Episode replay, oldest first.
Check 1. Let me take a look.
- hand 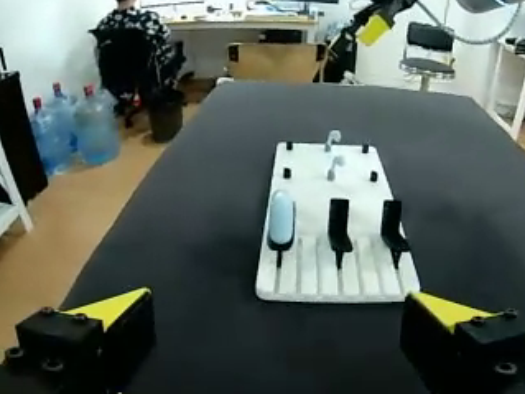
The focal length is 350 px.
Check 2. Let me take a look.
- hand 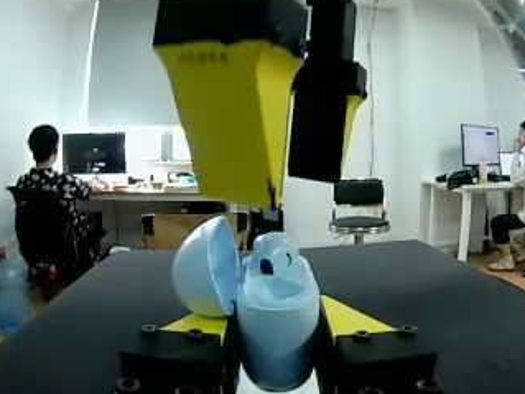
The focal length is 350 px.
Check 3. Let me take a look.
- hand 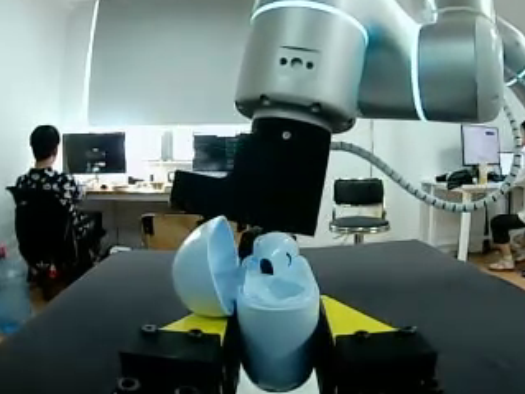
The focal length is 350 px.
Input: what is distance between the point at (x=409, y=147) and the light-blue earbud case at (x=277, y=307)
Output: 292 cm
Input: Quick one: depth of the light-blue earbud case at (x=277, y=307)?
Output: 10 cm
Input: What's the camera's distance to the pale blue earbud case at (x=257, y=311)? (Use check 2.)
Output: 9 cm
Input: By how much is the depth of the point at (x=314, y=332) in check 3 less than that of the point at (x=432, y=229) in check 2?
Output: 251 cm
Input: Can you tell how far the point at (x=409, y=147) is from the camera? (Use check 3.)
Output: 271 cm
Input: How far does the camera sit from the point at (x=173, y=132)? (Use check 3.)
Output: 274 cm
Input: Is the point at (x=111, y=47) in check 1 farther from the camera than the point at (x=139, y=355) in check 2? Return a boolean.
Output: true
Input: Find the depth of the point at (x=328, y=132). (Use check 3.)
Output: 24 cm
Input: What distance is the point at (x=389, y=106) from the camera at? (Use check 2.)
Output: 285 cm
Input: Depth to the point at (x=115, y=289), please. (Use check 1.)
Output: 32 cm
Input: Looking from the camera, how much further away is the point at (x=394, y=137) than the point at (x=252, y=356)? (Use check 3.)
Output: 265 cm
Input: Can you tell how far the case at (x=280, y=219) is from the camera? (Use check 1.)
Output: 33 cm
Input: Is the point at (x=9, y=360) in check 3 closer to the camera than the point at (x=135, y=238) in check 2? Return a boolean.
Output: true
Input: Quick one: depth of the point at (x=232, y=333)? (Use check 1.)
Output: 28 cm
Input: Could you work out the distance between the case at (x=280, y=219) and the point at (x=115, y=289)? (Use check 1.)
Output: 18 cm
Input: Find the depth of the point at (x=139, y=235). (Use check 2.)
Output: 265 cm
